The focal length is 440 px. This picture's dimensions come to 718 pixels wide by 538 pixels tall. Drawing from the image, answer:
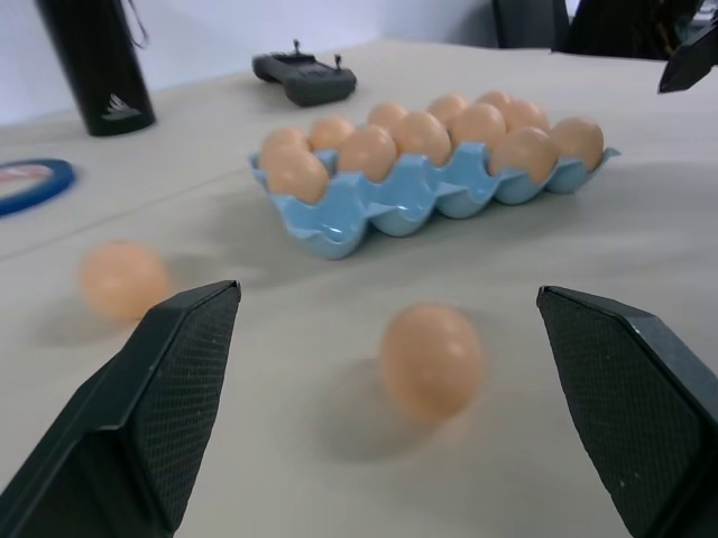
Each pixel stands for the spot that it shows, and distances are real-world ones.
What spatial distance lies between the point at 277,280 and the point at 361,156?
0.332 ft

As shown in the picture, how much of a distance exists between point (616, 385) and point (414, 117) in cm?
26.6

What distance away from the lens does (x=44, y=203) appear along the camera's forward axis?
365 mm

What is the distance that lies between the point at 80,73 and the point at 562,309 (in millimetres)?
564

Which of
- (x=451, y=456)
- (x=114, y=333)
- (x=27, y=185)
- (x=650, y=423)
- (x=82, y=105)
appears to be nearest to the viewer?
(x=650, y=423)

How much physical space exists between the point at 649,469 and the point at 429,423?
0.333ft

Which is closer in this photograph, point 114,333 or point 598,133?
point 114,333

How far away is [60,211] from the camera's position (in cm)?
34.9

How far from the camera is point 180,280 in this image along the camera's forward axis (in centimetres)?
25.3

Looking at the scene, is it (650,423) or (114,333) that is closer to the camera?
(650,423)

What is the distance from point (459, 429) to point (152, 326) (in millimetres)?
122

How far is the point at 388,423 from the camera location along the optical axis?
0.163 m

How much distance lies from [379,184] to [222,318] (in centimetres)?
20.3

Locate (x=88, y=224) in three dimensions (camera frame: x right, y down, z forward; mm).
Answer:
(-197, -33, 324)

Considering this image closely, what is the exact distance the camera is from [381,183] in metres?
0.281

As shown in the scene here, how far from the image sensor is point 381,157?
0.288m

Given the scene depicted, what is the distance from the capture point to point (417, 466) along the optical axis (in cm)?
14.8

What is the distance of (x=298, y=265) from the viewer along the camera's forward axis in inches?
10.19

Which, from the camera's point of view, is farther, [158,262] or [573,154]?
[573,154]

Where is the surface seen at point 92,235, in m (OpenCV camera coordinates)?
(-0.184, -0.023, 0.307)

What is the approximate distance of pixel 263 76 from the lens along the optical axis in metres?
0.672

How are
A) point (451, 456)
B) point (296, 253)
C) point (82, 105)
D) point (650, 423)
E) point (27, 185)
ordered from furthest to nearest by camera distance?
point (82, 105) → point (27, 185) → point (296, 253) → point (451, 456) → point (650, 423)

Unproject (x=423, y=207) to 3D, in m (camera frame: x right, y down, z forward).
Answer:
(0.041, -0.037, 0.263)
